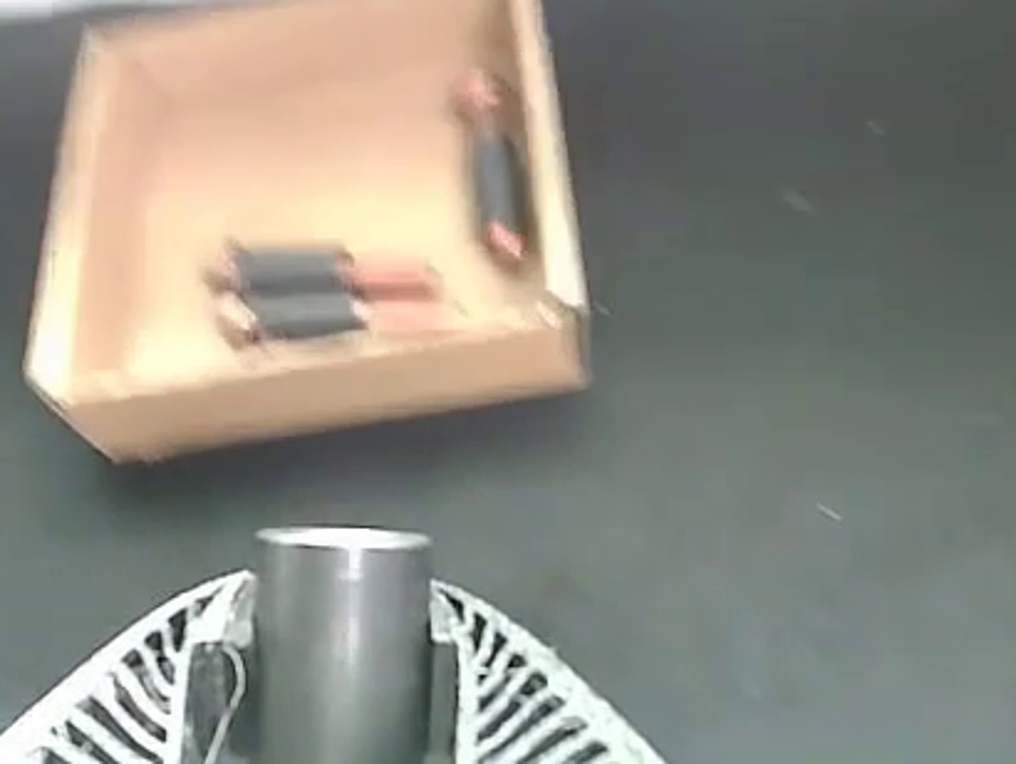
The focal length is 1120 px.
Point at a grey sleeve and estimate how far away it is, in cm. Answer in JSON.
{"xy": [340, 723], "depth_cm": 11.9}
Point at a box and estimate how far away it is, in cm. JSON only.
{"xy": [249, 130], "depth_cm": 43.4}
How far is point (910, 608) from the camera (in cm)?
27.7
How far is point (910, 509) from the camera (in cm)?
28.9
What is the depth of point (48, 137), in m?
0.479
